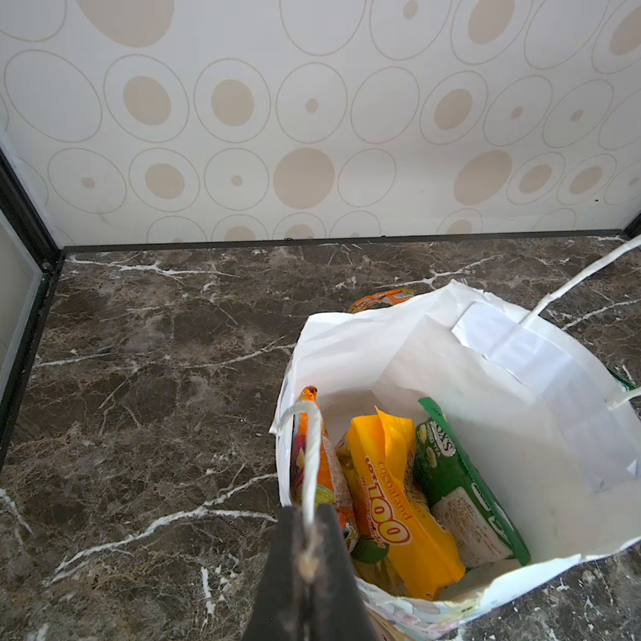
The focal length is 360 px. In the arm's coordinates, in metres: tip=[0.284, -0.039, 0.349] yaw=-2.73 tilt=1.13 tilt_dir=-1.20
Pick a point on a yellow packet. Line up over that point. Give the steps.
Yellow packet: at (397, 500)
Spot straight below the gripper: (273, 595)
Gap right in the picture ≈ 0.092 m
Gap up in the picture ≈ 0.050 m
Picture right, in the arm's axes = (cos(yaw), sin(yaw)) = (cos(-2.73), sin(-2.73)) = (-0.916, -0.400)
Picture up, in the arm's axes = (-sin(yaw), cos(yaw)) = (0.400, -0.916)
Move = gap right * picture right + gap up * picture up = 0.092 * (-0.916, -0.400) + 0.050 * (0.400, -0.916) = (-0.064, -0.083) m
New position = tip + move = (0.284, -0.039) + (-0.064, -0.083) = (0.220, -0.122) m
Distance to move = sqrt((-0.064)^2 + (-0.083)^2) = 0.105 m
Lined up to begin with (within 0.02 m)? 0.105 >= 0.02, so no
